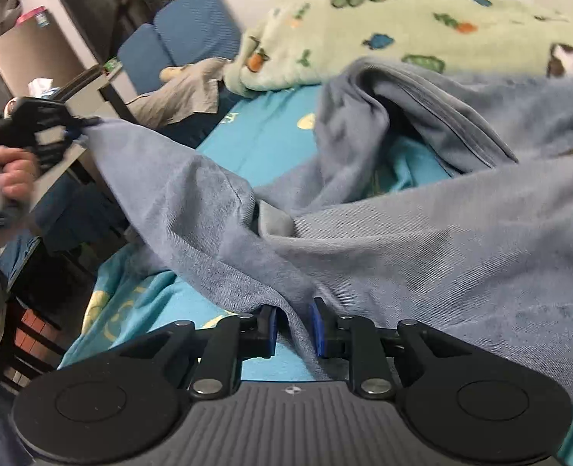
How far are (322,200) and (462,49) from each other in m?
0.37

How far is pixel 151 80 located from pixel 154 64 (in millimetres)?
78

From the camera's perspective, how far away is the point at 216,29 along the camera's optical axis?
94.6 centimetres

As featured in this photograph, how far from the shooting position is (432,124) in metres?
0.20

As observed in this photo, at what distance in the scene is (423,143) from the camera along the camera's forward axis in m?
0.24

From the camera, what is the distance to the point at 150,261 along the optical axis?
0.29 metres

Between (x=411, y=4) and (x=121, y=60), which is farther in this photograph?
(x=121, y=60)

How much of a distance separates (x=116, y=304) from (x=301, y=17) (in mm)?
638

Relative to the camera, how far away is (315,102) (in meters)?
0.45

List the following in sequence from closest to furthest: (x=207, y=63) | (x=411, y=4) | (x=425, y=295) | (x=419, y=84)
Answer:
(x=425, y=295) → (x=419, y=84) → (x=411, y=4) → (x=207, y=63)

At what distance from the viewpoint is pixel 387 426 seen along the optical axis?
0.04 meters

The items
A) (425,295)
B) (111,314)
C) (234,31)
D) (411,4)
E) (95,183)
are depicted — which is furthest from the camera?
(95,183)

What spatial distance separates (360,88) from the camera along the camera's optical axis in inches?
8.69

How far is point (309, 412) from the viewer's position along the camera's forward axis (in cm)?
4.8

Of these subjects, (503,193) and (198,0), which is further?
(198,0)

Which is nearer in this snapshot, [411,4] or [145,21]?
[411,4]

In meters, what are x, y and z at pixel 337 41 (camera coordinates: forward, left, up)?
(0.448, -0.093, 0.362)

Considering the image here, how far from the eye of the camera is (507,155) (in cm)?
19.1

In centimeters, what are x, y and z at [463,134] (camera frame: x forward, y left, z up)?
(19.3, -14.5, 8.2)

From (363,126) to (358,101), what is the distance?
27 millimetres

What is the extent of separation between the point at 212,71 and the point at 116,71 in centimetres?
96.7

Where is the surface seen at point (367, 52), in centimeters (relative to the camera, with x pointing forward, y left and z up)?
(41.2, -13.8, 31.2)

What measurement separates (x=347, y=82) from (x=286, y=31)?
0.43 meters
